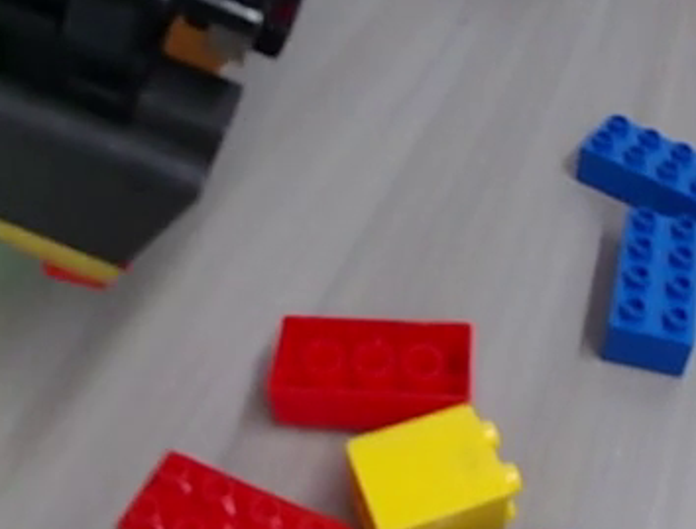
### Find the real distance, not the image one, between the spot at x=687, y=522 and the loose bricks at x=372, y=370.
Around 113 mm, point to point.

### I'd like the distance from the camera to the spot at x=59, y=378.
About 293 mm.

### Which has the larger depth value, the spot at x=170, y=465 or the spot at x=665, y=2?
It's the spot at x=665, y=2.

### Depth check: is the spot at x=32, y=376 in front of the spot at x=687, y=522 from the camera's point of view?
No.

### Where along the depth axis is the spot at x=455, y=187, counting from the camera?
351 mm.

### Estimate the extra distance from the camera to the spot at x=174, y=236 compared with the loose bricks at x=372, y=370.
Close to 80 mm.

